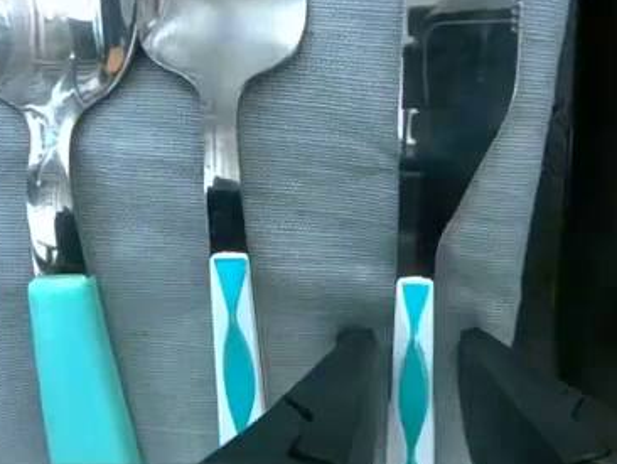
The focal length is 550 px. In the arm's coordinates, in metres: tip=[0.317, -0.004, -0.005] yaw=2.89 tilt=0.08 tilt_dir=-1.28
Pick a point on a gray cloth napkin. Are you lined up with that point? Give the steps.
Gray cloth napkin: pixel (321, 164)
Spot straight below the gripper: (427, 356)
Gap right in the image ≈ -0.020 m
Gap up in the image ≈ 0.038 m
Image right, in the arm's axes = (cos(yaw), sin(yaw)) = (cos(2.89), sin(2.89)) = (-0.969, 0.249)
Image up, in the arm's axes = (-sin(yaw), cos(yaw)) = (-0.249, -0.969)
Move = gap right × image right + gap up × image up = -0.020 × (-0.969, 0.249) + 0.038 × (-0.249, -0.969) = (0.010, -0.042) m
Goal = tip + move = (0.317, -0.004) + (0.010, -0.042) = (0.327, -0.046) m
Distance to move = √(0.010² + (-0.042)²) = 0.043 m
Lined up (within 0.02 m)? 0.043 ≥ 0.02, so no
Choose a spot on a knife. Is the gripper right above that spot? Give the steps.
Knife: pixel (413, 405)
Spot straight below the gripper: (427, 356)
Gap right in the image ≈ -0.003 m
Gap up in the image ≈ -0.007 m
Image right, in the arm's axes = (cos(yaw), sin(yaw)) = (cos(2.89), sin(2.89)) = (-0.969, 0.249)
Image up, in the arm's axes = (-sin(yaw), cos(yaw)) = (-0.249, -0.969)
Move = gap right × image right + gap up × image up = -0.003 × (-0.969, 0.249) + (-0.007) × (-0.249, -0.969) = (0.005, 0.006) m
Goal = tip + move = (0.317, -0.004) + (0.005, 0.006) = (0.322, 0.002) m
Distance to move = √(0.005² + 0.006²) = 0.008 m
Lined up (within 0.02 m)? 0.008 < 0.02, so yes
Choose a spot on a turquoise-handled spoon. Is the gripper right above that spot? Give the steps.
Turquoise-handled spoon: pixel (68, 351)
Spot straight below the gripper: (427, 356)
Gap right in the image ≈ -0.067 m
Gap up in the image ≈ 0.004 m
Image right, in the arm's axes = (cos(yaw), sin(yaw)) = (cos(2.89), sin(2.89)) = (-0.969, 0.249)
Image up, in the arm's axes = (-sin(yaw), cos(yaw)) = (-0.249, -0.969)
Move = gap right × image right + gap up × image up = -0.067 × (-0.969, 0.249) + 0.004 × (-0.249, -0.969) = (0.064, -0.021) m
Goal = tip + move = (0.317, -0.004) + (0.064, -0.021) = (0.381, -0.025) m
Distance to move = √(0.064² + (-0.021)²) = 0.067 m
Lined up (within 0.02 m)? 0.067 ≥ 0.02, so no
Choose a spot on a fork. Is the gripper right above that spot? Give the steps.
Fork: pixel (228, 316)
Spot straight below the gripper: (427, 356)
Gap right in the image ≈ -0.037 m
Gap up in the image ≈ 0.012 m
Image right, in the arm's axes = (cos(yaw), sin(yaw)) = (cos(2.89), sin(2.89)) = (-0.969, 0.249)
Image up, in the arm's axes = (-sin(yaw), cos(yaw)) = (-0.249, -0.969)
Move = gap right × image right + gap up × image up = -0.037 × (-0.969, 0.249) + 0.012 × (-0.249, -0.969) = (0.033, -0.021) m
Goal = tip + move = (0.317, -0.004) + (0.033, -0.021) = (0.350, -0.025) m
Distance to move = √(0.033² + (-0.021)²) = 0.039 m
Lined up (within 0.02 m)? 0.039 ≥ 0.02, so no
